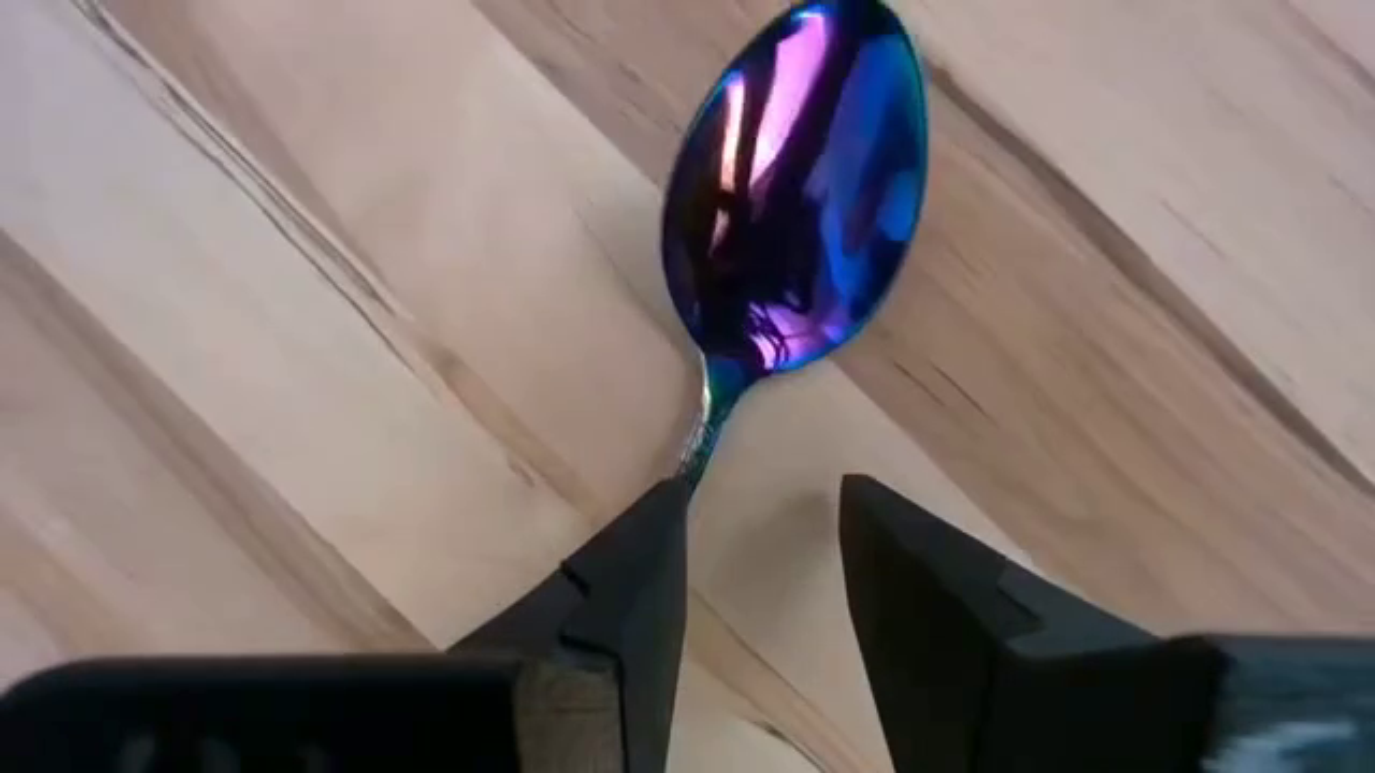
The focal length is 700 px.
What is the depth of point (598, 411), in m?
0.115
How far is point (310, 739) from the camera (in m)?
0.036
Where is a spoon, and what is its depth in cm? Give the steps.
Pixel: (795, 183)
Endpoints: (660, 237), (912, 237)
Size in pixels = 912 - 660 = 252 px
Physical size ≈ 3.6 cm
Distance from the camera = focal length * physical size / size in pixels = 700 * 3.6 / 252 = 10.0 cm
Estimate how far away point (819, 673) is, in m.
0.118
